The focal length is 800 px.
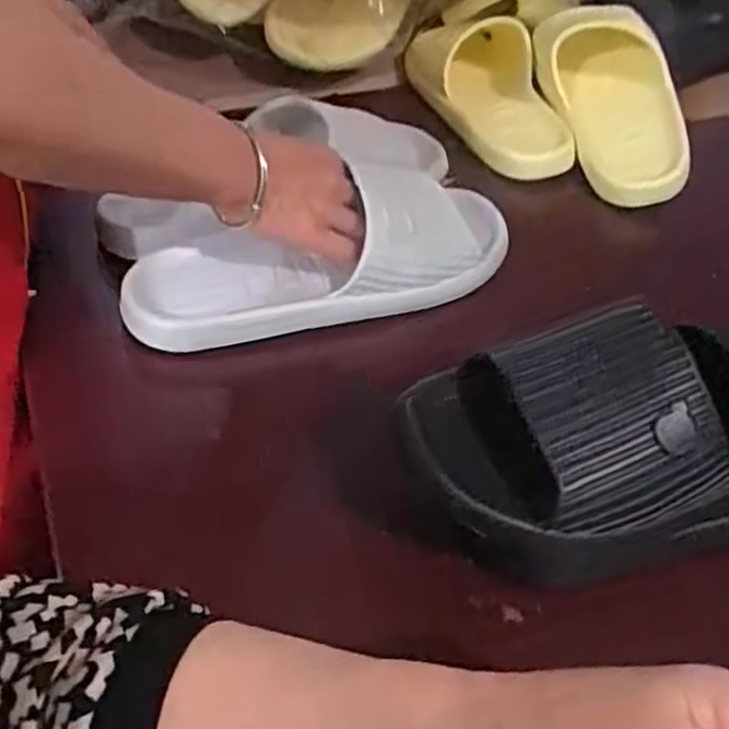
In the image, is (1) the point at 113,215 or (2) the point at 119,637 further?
(1) the point at 113,215

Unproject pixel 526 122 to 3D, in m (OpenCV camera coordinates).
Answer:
(0.140, -0.209, 0.692)

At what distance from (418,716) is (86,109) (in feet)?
0.871

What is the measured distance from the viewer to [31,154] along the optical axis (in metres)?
0.338

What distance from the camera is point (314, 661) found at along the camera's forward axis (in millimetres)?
284

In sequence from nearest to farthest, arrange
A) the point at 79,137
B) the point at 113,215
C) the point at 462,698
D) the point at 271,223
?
the point at 462,698, the point at 79,137, the point at 271,223, the point at 113,215

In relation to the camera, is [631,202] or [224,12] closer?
[631,202]

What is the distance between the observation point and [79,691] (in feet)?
0.884

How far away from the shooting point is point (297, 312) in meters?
0.504

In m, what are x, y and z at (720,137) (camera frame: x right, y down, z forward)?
(0.339, -0.216, 0.762)

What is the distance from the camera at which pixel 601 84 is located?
0.716m

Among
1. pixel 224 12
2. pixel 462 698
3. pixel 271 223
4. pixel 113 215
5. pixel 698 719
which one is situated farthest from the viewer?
pixel 224 12

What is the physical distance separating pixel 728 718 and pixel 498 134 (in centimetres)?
53.1

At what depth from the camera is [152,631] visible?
0.949ft

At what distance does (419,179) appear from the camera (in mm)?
584

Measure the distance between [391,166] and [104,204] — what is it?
20.3 cm

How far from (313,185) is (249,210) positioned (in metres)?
0.048

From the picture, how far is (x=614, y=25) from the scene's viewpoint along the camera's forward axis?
0.699 metres

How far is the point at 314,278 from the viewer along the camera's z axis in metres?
0.530

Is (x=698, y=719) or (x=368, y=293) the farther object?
(x=368, y=293)

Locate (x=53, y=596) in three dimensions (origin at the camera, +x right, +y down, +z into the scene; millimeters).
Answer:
(-121, 90, 306)

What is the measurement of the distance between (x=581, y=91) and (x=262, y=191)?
1.245ft

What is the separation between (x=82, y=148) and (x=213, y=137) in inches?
2.55
